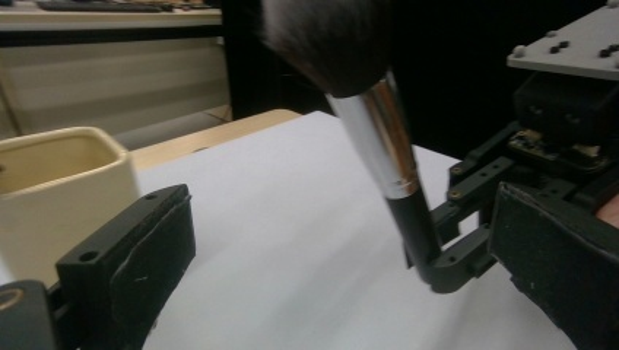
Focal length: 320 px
Depth reading at the brush near <380, 137>, in cm? -> 10.4
Depth reading at the cup near <59, 190>, in cm? -> 18.3
Depth reading at point <83, 60>, in cm? -> 121.3
Depth reading at point <137, 311>, in cm? -> 6.5
Depth reading at point <31, 121>, in cm? -> 116.0
